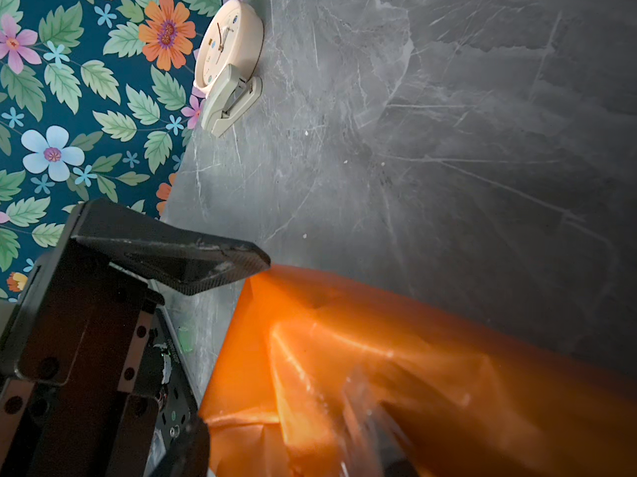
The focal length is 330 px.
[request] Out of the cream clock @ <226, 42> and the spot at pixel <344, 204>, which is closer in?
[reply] the spot at pixel <344, 204>
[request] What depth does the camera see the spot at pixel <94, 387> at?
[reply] about 5.5 in
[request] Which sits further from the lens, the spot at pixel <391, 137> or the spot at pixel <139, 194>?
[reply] the spot at pixel <139, 194>
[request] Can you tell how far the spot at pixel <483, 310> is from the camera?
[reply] about 8.0 in
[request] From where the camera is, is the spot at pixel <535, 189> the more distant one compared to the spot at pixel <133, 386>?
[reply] yep
